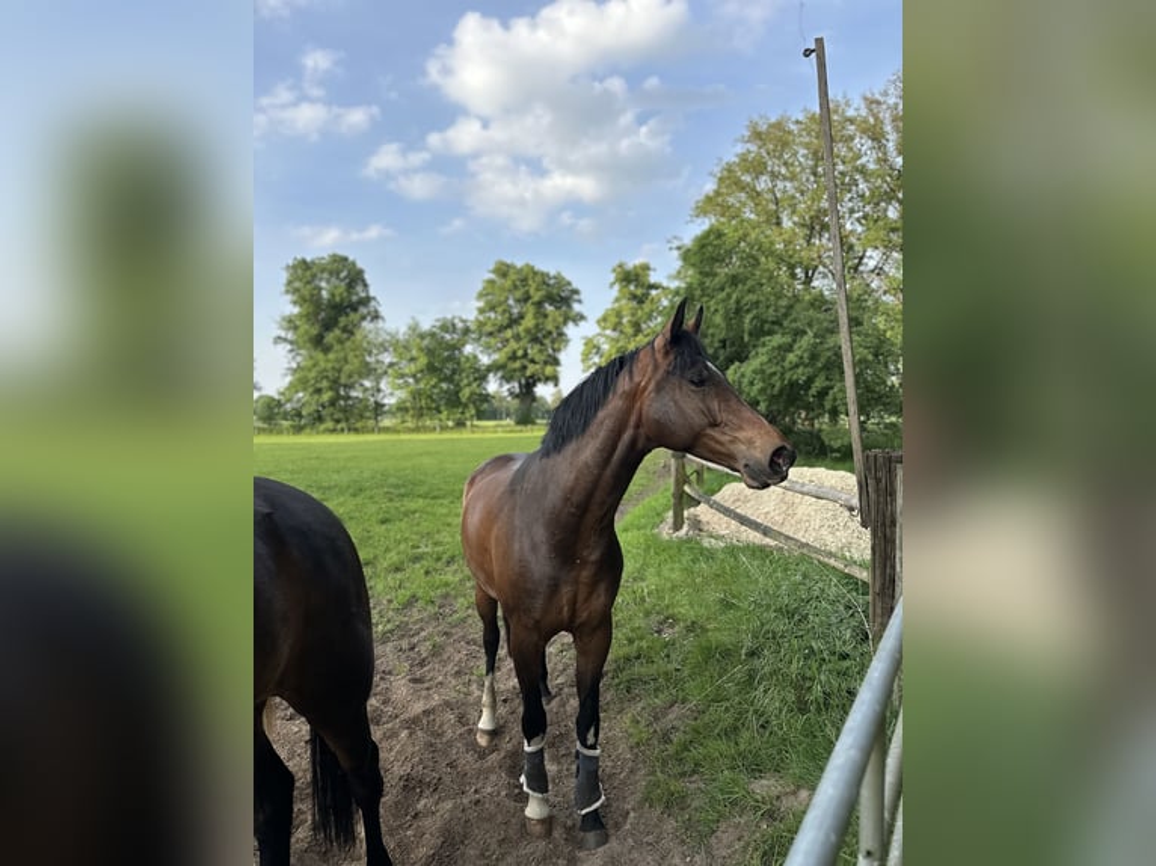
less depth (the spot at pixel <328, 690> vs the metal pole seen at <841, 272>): the spot at pixel <328, 690>
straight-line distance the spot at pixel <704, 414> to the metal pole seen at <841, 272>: 2.22 metres
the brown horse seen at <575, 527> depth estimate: 2.86 metres
